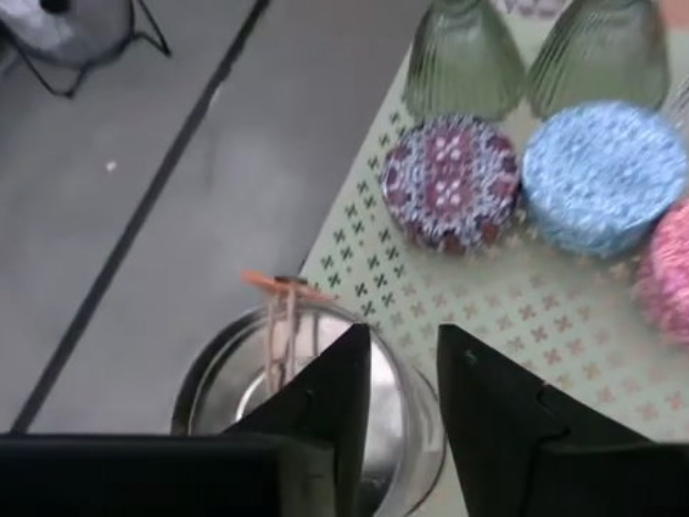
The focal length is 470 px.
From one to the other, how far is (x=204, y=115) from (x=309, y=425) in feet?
6.445

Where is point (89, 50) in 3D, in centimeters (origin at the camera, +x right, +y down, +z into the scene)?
(-112.9, -92.0, 208.9)

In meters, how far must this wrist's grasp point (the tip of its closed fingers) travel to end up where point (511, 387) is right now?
0.039

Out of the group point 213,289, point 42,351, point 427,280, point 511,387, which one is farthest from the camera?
point 42,351

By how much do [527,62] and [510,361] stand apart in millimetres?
227

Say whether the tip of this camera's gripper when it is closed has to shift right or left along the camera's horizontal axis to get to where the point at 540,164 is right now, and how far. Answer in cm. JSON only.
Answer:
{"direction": "right", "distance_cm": 7.0}

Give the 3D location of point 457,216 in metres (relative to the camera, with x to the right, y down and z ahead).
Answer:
(0.049, -0.018, 0.199)

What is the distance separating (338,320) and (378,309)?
0.095 metres

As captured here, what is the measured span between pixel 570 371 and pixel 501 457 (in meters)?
0.152

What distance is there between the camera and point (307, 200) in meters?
1.538

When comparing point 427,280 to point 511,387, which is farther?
point 427,280

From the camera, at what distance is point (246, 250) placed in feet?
5.032

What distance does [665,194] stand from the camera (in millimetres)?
176

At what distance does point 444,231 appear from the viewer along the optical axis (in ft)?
0.658

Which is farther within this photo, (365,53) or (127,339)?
(365,53)

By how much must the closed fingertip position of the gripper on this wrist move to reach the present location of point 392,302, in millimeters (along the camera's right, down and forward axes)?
(11, 2, 126)

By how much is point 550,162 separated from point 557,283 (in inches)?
2.24

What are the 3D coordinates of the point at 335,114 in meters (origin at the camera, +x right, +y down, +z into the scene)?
(-0.032, -0.505, 1.635)

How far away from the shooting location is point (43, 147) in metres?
2.123

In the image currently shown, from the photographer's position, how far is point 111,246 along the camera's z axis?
1.739 metres

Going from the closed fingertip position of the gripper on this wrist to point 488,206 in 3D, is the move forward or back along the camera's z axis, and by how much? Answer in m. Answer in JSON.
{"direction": "forward", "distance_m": 0.088}

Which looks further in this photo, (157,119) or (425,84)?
(157,119)

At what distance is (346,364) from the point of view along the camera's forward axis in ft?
0.267

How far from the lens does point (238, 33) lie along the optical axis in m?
1.986

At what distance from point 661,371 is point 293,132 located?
1.590 metres

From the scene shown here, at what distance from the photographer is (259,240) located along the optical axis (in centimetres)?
153.3

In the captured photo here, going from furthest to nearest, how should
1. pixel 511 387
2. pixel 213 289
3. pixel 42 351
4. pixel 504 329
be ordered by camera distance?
pixel 42 351
pixel 213 289
pixel 504 329
pixel 511 387
